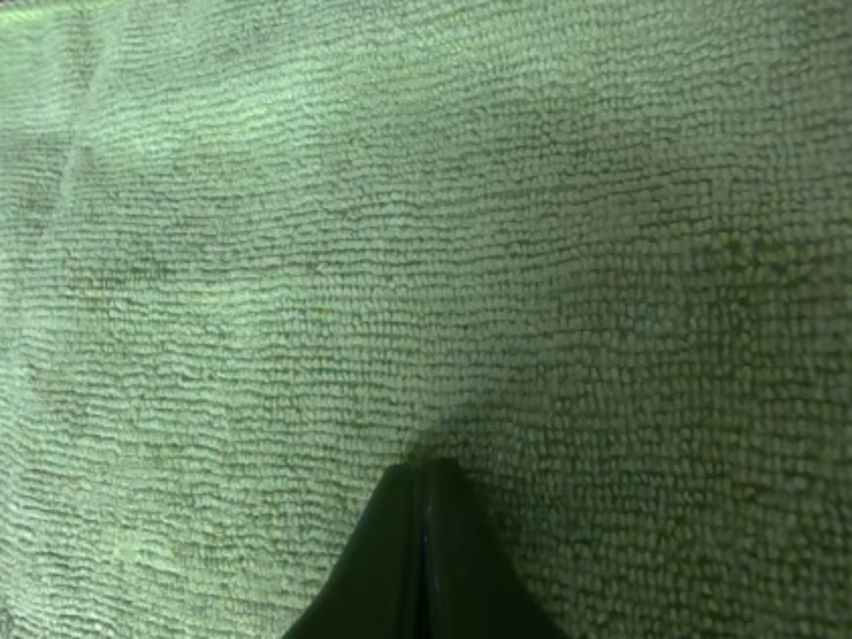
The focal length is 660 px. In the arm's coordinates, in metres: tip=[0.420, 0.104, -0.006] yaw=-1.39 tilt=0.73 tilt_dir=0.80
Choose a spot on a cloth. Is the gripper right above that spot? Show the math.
Cloth: at (539, 195)
Going straight down, the gripper lands at: (413, 512)
Error right in the picture ≈ 0.019 m
Error up in the picture ≈ 0.044 m
Picture right, in the arm's axes = (cos(yaw), sin(yaw)) = (cos(-1.39), sin(-1.39)) = (0.180, -0.984)
Picture up, in the arm's axes = (-sin(yaw), cos(yaw)) = (0.984, 0.180)
Move = error right × picture right + error up × picture up = 0.019 × (0.180, -0.984) + 0.044 × (0.984, 0.180) = (0.047, -0.011) m
Goal = tip + move = (0.420, 0.104) + (0.047, -0.011) = (0.467, 0.093) m
Length of the move = √(0.047² + (-0.011)²) = 0.048 m
Lined up (within 0.02 m)? 0.048 ≥ 0.02, so no
